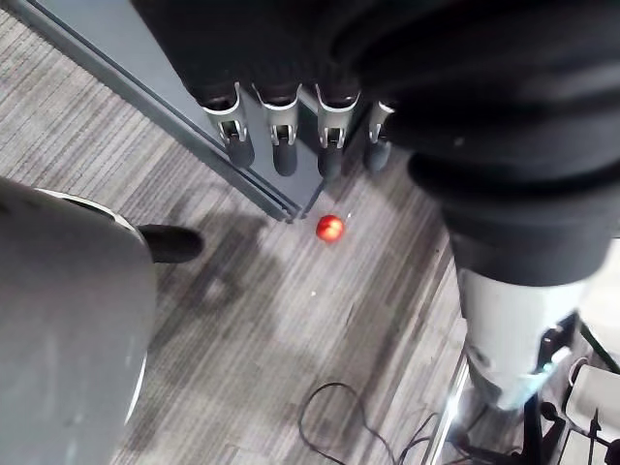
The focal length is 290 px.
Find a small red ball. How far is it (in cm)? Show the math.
Position in the image: (330, 228)
Opposite edges: (324, 240), (336, 216)
Span in pixels = √((336 - 324)² + (240 - 216)²) = 27 px
Physical span ≈ 6.0 cm
Depth = focal length · physical span / span in pixels = 290 · 6.0 / 27 = 64.4 cm
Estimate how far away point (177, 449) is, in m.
0.562
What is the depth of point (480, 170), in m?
0.063
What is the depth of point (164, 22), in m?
0.068
